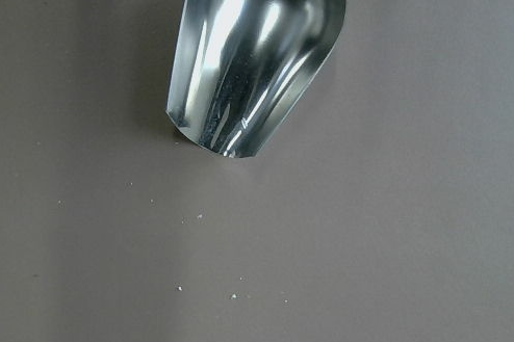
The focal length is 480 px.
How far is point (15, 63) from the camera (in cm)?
34.0
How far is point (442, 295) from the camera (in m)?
0.344
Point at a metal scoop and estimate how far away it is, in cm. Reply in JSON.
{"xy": [255, 55], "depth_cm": 30.4}
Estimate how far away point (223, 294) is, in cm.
35.0
